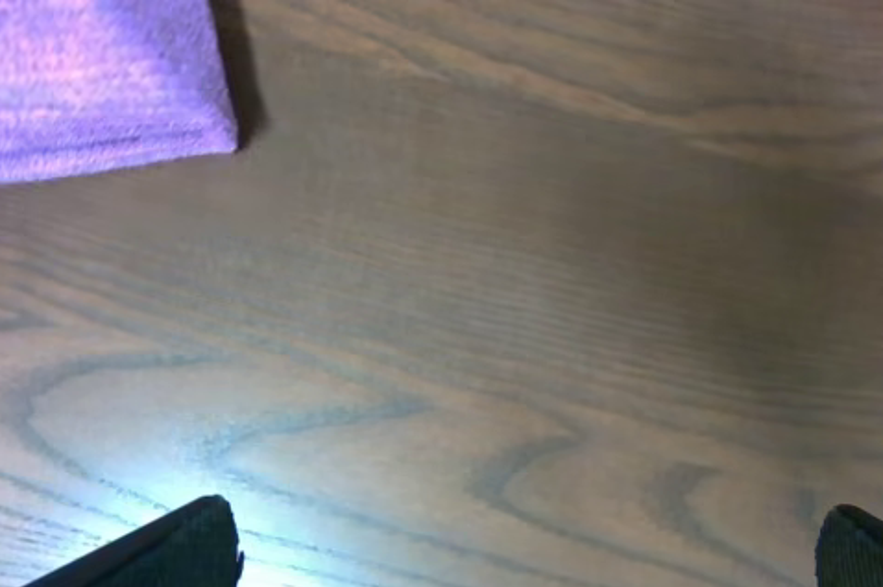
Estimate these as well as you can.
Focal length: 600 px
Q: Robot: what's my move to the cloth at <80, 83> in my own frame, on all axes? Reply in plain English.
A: It needs 0.211 m left, 0.060 m up and 0.232 m forward.
